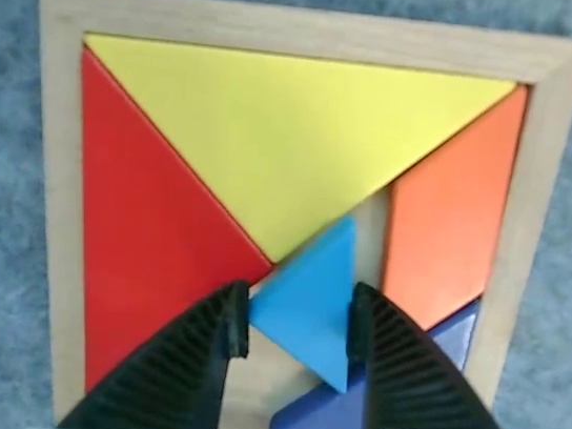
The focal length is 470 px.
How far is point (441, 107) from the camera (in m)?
0.107
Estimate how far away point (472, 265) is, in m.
0.119
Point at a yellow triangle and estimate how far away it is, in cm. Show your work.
Location: (291, 138)
Edges: (276, 260), (300, 57)
Apparent size = √((300 - 276)² + (260 - 57)²) = 204 px
True size ≈ 4.9 cm
Depth = focal length × true size / apparent size = 470 × 4.9 / 204 = 11.3 cm
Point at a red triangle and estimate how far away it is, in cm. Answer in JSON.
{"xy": [163, 243], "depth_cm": 12.2}
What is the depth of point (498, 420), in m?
0.136
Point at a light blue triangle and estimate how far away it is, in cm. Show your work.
Location: (301, 306)
Edges: (253, 298), (349, 304)
Apparent size = √((349 - 253)² + (304 - 298)²) = 96 px
True size ≈ 2.3 cm
Depth = focal length × true size / apparent size = 470 × 2.3 / 96 = 11.3 cm
